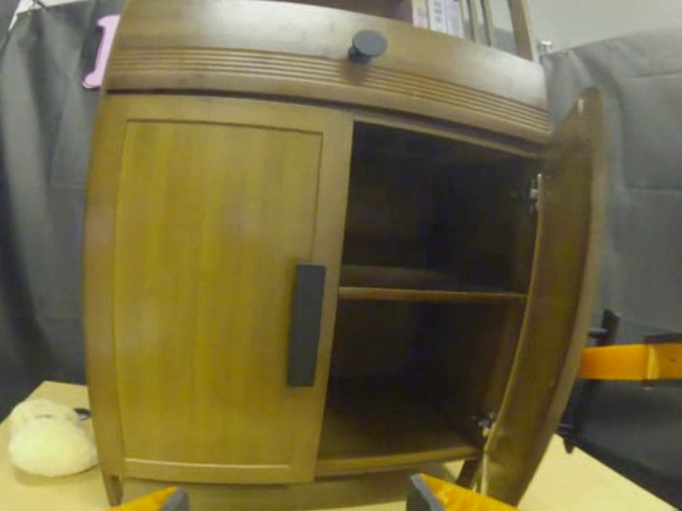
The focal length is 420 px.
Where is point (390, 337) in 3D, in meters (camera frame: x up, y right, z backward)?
(-0.204, 0.113, -0.901)

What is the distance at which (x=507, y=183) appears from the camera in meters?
0.64

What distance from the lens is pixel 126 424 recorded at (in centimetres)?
42.0

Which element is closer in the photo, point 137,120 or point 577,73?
point 137,120

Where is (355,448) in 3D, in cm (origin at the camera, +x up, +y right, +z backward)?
(-31.4, 2.9, -53.9)

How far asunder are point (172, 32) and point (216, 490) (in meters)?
0.75

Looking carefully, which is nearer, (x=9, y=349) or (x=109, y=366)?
(x=109, y=366)

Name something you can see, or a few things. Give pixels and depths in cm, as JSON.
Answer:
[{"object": "soft plush toy", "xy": [51, 439], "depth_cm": 47.7}]

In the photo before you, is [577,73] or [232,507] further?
[577,73]

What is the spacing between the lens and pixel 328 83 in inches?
17.37

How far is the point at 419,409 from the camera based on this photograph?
0.71 meters

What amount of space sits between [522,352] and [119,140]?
1.992 ft

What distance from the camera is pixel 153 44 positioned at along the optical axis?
38.3 centimetres

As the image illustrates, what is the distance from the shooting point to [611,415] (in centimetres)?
79.3

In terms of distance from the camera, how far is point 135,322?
41.4 cm

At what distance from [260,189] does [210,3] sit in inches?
10.91

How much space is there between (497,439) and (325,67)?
2.054ft

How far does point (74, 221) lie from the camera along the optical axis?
1.10 m
